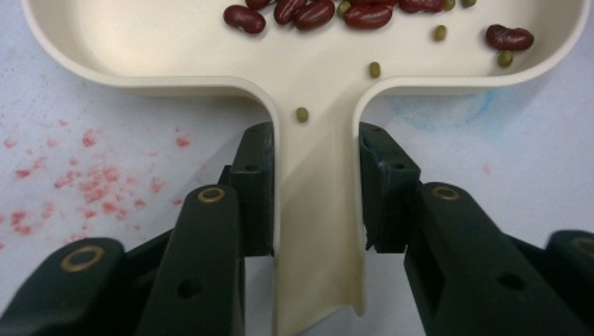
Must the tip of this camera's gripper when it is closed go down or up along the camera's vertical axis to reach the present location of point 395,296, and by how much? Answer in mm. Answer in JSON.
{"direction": "down", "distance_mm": 51}

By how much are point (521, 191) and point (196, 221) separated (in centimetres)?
11.9

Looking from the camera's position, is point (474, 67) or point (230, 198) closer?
point (230, 198)

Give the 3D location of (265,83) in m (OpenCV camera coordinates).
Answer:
(-0.011, -0.029, 0.103)

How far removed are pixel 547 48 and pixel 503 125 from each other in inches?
1.14

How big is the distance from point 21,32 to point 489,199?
179 mm

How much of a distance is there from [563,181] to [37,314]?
155 mm

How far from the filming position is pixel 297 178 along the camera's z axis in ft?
0.324

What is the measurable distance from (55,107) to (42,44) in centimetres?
3.0

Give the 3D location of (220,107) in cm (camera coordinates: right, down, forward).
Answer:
(-2.7, -2.2, 10.8)

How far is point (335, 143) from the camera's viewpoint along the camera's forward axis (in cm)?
10.0

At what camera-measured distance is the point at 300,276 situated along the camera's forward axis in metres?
0.096

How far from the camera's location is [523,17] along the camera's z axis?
0.105m

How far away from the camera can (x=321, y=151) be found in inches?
3.94

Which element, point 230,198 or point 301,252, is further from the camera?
point 301,252

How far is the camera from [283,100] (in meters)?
0.102

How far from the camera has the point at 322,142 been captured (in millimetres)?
101

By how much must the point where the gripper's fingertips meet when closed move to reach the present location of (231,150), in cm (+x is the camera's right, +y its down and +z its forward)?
(-2.8, -0.2, 0.1)

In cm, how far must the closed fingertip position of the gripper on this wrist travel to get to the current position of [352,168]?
2.1

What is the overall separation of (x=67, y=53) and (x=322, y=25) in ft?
0.256

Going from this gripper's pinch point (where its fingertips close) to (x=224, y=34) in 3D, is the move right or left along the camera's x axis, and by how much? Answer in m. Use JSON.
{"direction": "left", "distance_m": 0.029}

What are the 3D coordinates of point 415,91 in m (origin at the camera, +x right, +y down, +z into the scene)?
(0.037, -0.024, 0.094)

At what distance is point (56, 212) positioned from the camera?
10.4cm

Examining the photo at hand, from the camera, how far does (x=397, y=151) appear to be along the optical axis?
0.075m
